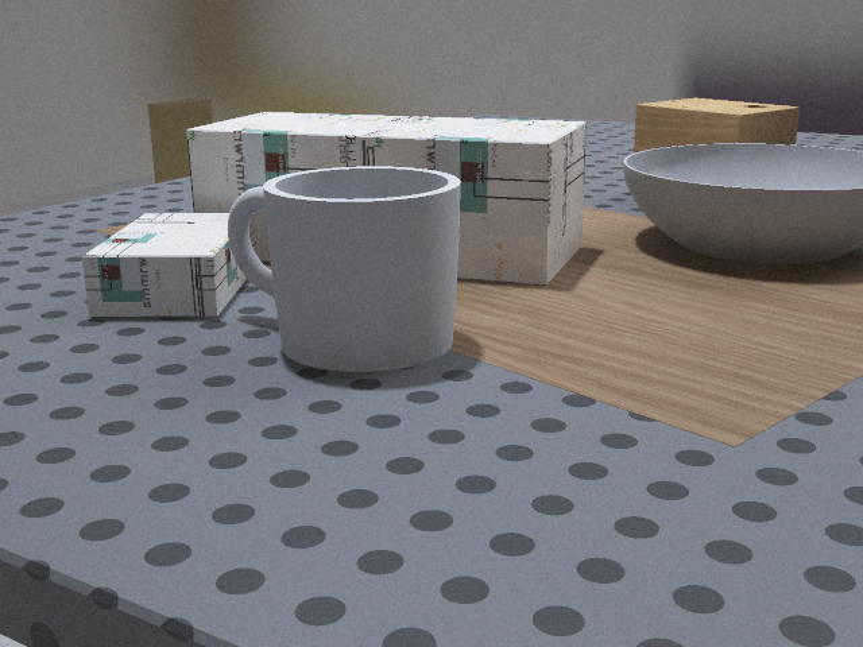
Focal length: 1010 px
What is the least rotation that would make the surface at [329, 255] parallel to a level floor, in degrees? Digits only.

88

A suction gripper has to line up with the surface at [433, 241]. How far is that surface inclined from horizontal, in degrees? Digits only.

88

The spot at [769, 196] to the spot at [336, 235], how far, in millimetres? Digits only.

244

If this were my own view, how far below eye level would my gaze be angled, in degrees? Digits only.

18

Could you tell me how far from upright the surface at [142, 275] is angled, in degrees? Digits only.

0

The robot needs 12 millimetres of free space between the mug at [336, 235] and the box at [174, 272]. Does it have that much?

No

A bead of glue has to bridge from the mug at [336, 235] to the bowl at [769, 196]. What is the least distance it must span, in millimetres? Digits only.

157

